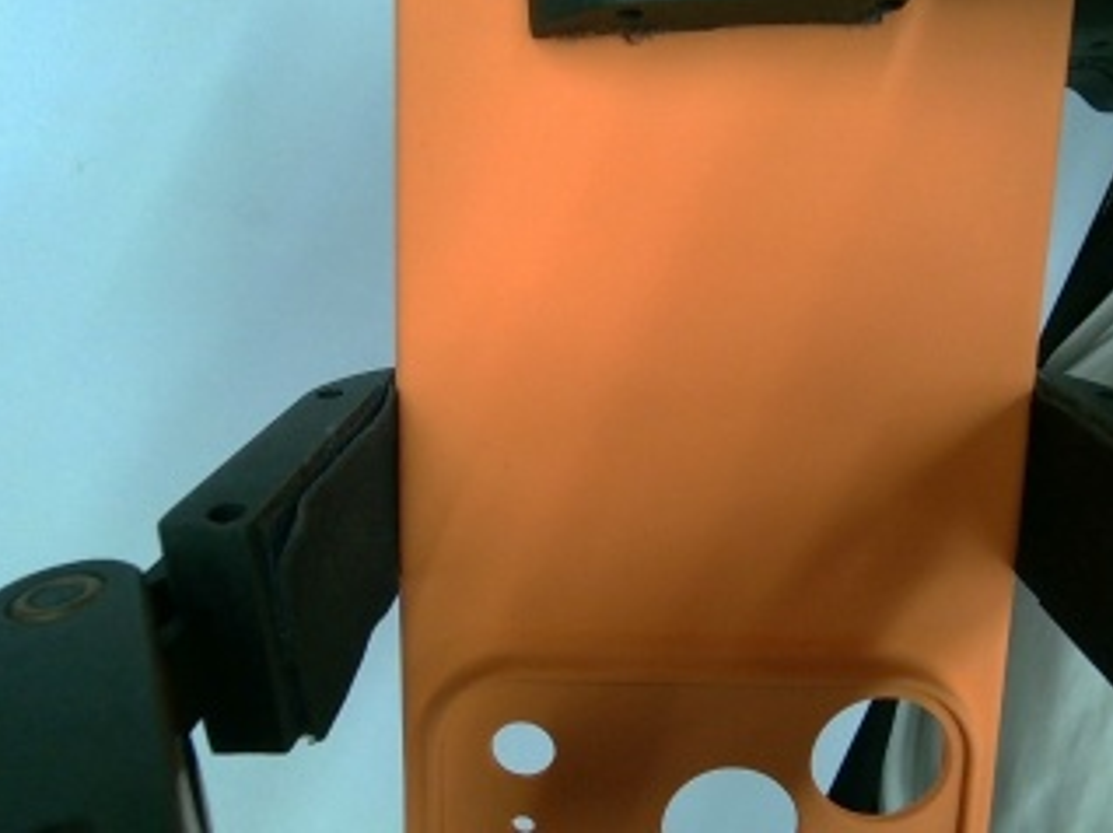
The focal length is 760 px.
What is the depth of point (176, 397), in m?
0.188
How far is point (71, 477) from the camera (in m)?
0.184
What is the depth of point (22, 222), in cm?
17.7
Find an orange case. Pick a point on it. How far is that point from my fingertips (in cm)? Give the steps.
Where the fingertips would meet: pixel (722, 463), depth: about 11.4 cm
Orange case: pixel (722, 229), depth: about 8.1 cm
Forward = object depth - fingertip depth = 8.1 - 11.4 = -3.3 cm
Right of the fingertips: about -0.3 cm
Down from the fingertips: about -2.7 cm
Total distance = sqrt(forward^2 + right^2 + down^2) = sqrt((-3.3)^2 + (-0.3)^2 + (-2.7)^2) = 4.3 cm
